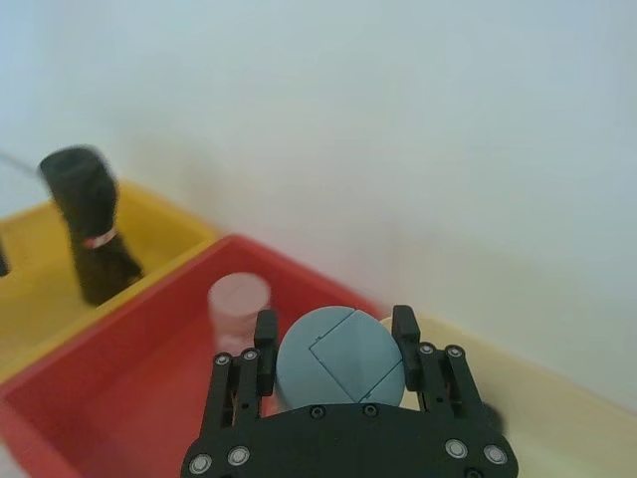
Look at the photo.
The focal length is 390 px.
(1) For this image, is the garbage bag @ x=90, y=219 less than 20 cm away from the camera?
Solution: no
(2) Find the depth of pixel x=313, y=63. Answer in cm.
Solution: 29.8 cm
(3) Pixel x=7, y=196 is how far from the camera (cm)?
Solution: 50.7 cm
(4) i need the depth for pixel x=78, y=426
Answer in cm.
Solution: 30.3 cm
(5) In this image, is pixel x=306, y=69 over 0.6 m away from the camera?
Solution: no
